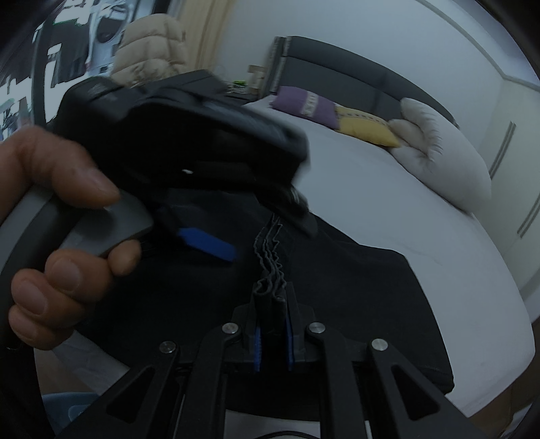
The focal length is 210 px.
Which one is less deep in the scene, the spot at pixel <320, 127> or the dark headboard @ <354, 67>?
It's the spot at pixel <320, 127>.
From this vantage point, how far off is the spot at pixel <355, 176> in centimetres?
Close to 57.1 centimetres.
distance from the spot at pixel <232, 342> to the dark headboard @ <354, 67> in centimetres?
About 212.3 centimetres apart.
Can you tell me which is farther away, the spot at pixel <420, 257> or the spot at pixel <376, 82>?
The spot at pixel <376, 82> is deeper.
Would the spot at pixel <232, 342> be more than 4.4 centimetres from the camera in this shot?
yes
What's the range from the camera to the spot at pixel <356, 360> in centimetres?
Approximately 6.4 centimetres.
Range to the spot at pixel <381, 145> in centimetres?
I'd estimate 115.8 centimetres.
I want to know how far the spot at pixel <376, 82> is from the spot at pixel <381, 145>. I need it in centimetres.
That's roughly 87.3 centimetres.
